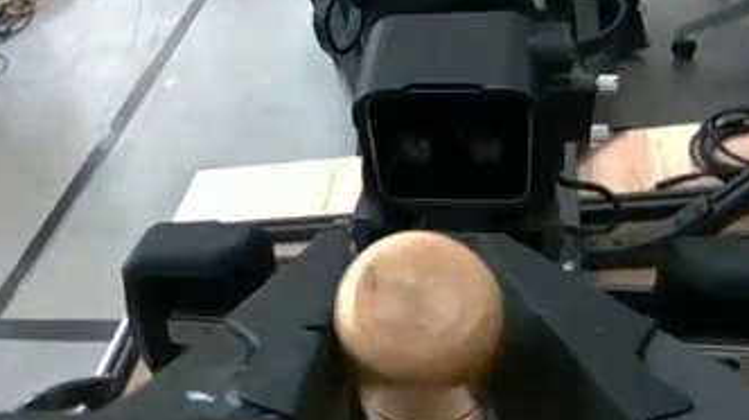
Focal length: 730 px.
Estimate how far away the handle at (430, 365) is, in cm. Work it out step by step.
True size ≈ 1.3 cm
Edges: (357, 365), (490, 365)
Size in pixels = 490 − 357 = 133 px
Distance from the camera = focal length × true size ÷ size in pixels = 730 × 1.3 ÷ 133 = 7.1 cm
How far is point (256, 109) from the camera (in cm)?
262.1
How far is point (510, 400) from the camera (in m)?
0.09
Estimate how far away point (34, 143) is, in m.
2.88
